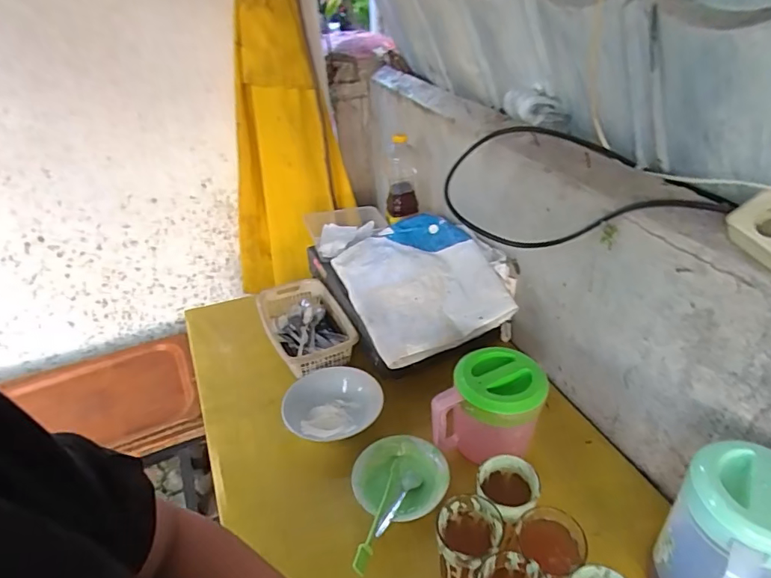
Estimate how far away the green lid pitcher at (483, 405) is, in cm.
77.6
